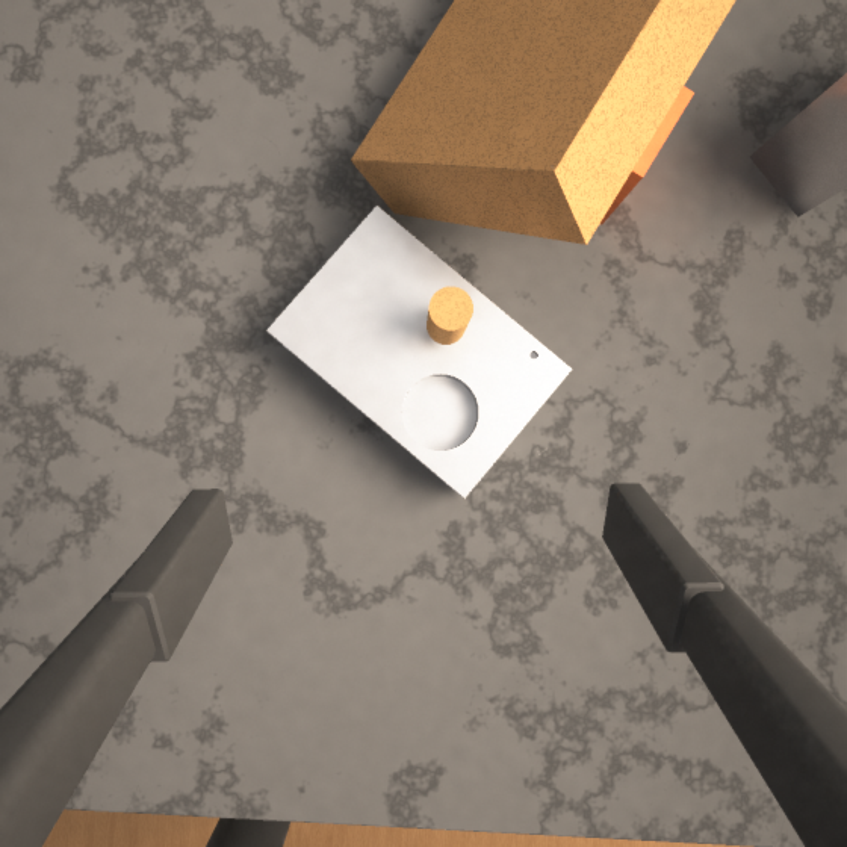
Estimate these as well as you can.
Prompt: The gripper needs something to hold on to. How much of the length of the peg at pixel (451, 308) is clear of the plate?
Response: 3.2 cm

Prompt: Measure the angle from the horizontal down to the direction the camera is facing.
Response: 87 degrees

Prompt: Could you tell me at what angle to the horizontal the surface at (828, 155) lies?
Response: 90 degrees

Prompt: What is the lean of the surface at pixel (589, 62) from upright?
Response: 50 degrees

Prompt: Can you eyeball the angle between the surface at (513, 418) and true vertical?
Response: 90 degrees

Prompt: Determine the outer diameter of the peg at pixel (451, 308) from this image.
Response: 2.0 cm

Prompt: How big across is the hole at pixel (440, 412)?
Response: 3.9 cm

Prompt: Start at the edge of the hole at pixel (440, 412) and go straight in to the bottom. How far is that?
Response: 0.9 cm

